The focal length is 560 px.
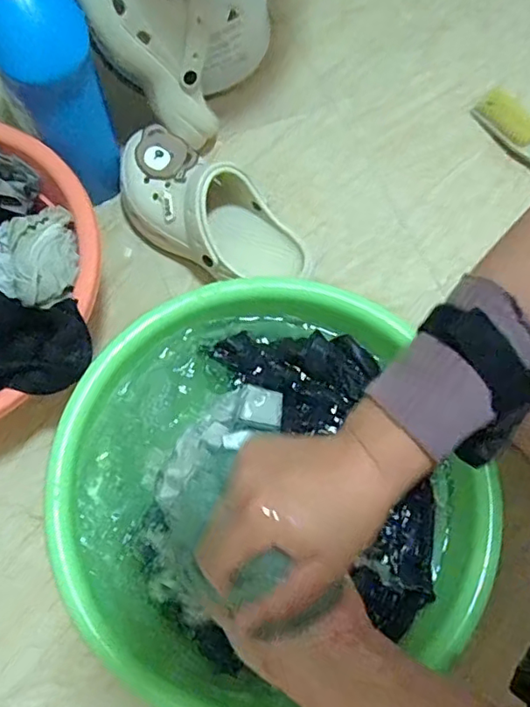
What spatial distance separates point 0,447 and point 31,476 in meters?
0.047

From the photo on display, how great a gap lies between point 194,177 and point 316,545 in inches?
17.10

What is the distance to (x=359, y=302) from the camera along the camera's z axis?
0.523 meters

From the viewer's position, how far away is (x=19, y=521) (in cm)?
55.9

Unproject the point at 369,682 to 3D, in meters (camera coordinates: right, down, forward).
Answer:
(0.055, 0.173, 0.299)

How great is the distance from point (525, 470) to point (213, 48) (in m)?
0.614

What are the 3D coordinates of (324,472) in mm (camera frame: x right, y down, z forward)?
(34, 68, 325)

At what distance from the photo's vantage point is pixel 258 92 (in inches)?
30.32

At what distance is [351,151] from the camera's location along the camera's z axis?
736mm

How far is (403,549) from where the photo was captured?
0.491 meters

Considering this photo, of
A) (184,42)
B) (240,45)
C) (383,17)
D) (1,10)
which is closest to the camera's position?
(1,10)

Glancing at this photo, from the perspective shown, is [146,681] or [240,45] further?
[240,45]

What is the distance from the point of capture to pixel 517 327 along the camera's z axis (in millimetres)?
308

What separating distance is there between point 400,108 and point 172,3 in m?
0.344

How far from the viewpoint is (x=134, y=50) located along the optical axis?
0.568 m

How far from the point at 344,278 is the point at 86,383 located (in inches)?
13.26

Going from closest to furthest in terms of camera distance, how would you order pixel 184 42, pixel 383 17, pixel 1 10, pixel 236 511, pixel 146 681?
pixel 236 511 < pixel 146 681 < pixel 1 10 < pixel 184 42 < pixel 383 17

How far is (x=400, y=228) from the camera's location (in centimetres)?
70.1

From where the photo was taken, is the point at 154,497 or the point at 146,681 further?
the point at 154,497

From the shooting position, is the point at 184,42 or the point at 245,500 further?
the point at 184,42

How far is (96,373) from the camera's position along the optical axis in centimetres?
49.0

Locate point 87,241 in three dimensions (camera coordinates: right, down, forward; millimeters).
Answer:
(-173, -108, 538)

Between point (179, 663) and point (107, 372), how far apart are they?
243 mm
